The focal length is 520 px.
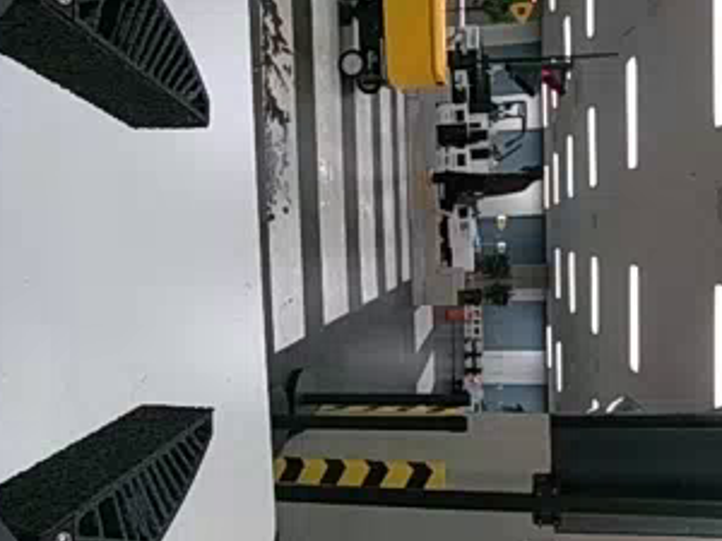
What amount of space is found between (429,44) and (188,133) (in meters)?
3.34

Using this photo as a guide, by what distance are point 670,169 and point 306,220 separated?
3.65 meters

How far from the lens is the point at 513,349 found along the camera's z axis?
11.19 metres

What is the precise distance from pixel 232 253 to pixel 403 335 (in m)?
5.31

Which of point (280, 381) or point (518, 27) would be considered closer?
point (280, 381)

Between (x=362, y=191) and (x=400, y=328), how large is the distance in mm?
2033

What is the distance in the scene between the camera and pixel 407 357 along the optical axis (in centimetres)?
610.0

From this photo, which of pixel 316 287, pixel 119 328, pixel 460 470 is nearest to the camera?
pixel 119 328

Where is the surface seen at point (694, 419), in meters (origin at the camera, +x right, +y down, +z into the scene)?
(0.922, 0.414, 1.367)

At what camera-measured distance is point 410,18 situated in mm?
3425

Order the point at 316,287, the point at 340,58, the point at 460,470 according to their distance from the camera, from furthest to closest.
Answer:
the point at 340,58, the point at 316,287, the point at 460,470

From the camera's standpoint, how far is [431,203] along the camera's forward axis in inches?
294.15

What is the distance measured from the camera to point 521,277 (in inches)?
439.87

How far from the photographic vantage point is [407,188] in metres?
6.33

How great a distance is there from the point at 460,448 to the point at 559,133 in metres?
8.85

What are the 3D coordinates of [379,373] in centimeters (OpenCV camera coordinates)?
(16.8, 90.3, 457.7)

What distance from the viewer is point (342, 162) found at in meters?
3.63

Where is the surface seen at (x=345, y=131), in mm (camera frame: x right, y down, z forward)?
(-102, -984, 3695)

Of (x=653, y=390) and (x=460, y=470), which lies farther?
(x=653, y=390)

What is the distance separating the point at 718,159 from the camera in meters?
3.63

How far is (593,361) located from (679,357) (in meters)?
3.70

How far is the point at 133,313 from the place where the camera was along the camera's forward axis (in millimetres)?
403

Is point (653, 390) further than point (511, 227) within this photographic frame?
No
